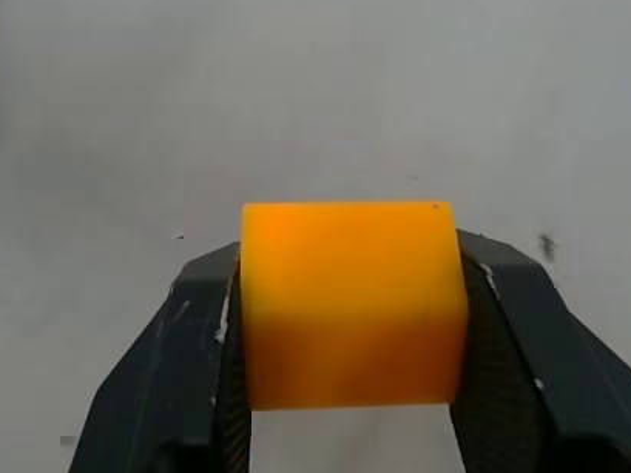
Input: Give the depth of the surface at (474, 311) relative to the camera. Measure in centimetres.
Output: About 7.5 centimetres
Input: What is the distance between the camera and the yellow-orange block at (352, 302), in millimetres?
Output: About 75 millimetres
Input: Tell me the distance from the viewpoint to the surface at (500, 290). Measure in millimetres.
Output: About 71 millimetres
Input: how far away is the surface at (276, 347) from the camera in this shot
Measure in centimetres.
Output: About 7.8 centimetres
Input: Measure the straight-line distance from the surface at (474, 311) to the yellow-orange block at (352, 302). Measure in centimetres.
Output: About 1.5 centimetres
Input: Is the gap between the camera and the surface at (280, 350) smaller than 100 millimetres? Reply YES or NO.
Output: YES
